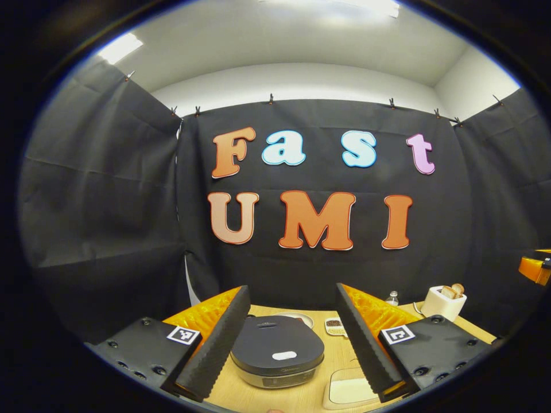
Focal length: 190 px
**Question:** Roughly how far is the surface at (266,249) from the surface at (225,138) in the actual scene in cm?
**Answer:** 78.6 cm

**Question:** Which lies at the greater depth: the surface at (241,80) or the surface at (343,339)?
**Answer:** the surface at (241,80)

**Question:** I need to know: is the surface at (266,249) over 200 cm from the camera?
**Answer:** no

